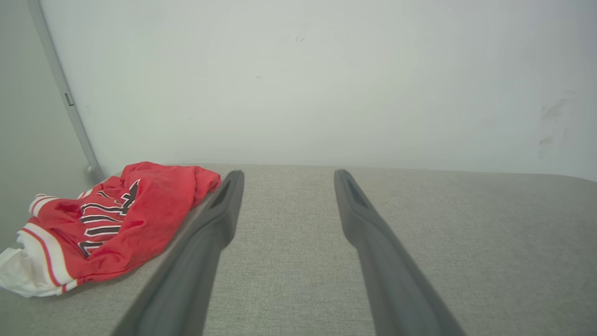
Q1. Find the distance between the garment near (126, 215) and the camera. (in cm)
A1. 26 cm

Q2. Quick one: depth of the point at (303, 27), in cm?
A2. 55 cm

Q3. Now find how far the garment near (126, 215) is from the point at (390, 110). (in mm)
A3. 621 mm

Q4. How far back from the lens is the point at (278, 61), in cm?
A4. 59 cm

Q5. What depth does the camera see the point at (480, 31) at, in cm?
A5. 54 cm

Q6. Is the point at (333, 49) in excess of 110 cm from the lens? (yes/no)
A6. no

